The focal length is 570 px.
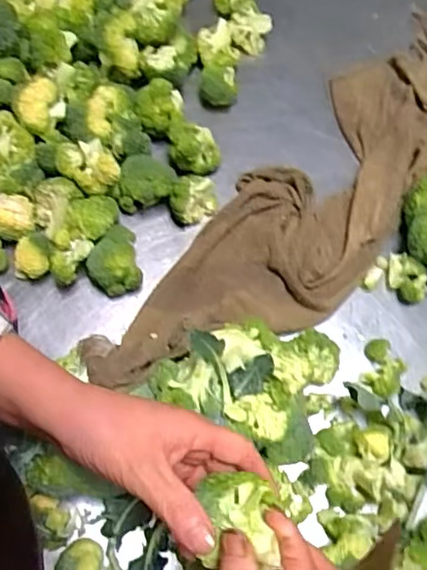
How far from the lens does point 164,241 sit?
586 millimetres

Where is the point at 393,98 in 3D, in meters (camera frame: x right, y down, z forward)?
(0.199, -0.205, 0.660)

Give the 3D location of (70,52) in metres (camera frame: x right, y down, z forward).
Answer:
(-0.144, -0.231, 0.592)

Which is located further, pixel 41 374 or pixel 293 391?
pixel 293 391

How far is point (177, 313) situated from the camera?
0.55m

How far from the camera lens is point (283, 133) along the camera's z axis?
643mm

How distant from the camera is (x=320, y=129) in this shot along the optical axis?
65.2 cm

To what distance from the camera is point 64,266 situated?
53.3cm

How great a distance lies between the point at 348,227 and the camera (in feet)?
1.89

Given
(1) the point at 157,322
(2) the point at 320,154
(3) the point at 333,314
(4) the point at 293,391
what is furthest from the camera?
(2) the point at 320,154

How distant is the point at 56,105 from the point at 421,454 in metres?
0.47

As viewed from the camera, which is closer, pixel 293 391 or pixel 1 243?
pixel 293 391

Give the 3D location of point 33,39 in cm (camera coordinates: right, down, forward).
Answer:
(-17.8, -24.2, 58.6)

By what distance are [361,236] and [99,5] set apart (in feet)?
1.19

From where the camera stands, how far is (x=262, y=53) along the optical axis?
2.216ft

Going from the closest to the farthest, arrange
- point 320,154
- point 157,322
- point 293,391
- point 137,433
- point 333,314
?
1. point 137,433
2. point 293,391
3. point 157,322
4. point 333,314
5. point 320,154

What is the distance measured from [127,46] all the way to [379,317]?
0.37 m

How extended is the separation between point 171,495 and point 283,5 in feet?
1.98

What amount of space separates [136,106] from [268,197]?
0.16 m

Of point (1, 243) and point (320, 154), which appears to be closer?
point (1, 243)

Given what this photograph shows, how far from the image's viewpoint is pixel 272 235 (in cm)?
56.6

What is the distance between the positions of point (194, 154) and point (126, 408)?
322mm

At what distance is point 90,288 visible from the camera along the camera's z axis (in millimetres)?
567
